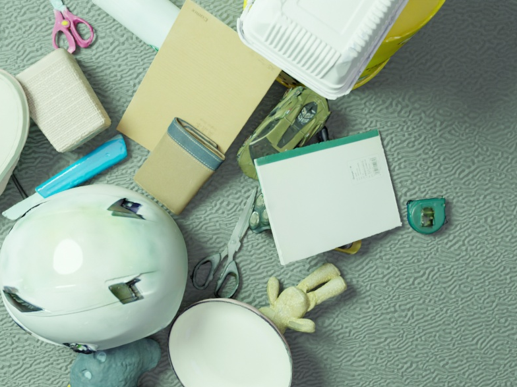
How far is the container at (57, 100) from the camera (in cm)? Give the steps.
Edges: (36, 61), (84, 143)
True span ~ 12.9 cm
Span in pixels = sqrt((84 - 36)**2 + (143 - 61)**2) = 95 px
Focal length ~ 610 px
Distance = focal length * true span / span in pixels = 610 * 12.9 / 95 = 82.8 cm
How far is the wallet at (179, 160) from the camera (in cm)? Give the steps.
Edges: (202, 133), (153, 197)
True span ~ 11.3 cm
Span in pixels = sqrt((202 - 153)**2 + (197 - 133)**2) = 81 px
Distance = focal length * true span / span in pixels = 610 * 11.3 / 81 = 85.1 cm
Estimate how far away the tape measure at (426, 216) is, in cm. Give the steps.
Edges: (406, 216), (446, 216)
True span ~ 5.9 cm
Span in pixels = 446 - 406 = 40 px
Distance = focal length * true span / span in pixels = 610 * 5.9 / 40 = 90.0 cm
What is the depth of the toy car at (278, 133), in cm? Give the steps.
Edges: (317, 93), (248, 176)
True span ~ 15.2 cm
Span in pixels = sqrt((317 - 248)**2 + (176 - 93)**2) = 108 px
Distance = focal length * true span / span in pixels = 610 * 15.2 / 108 = 85.9 cm
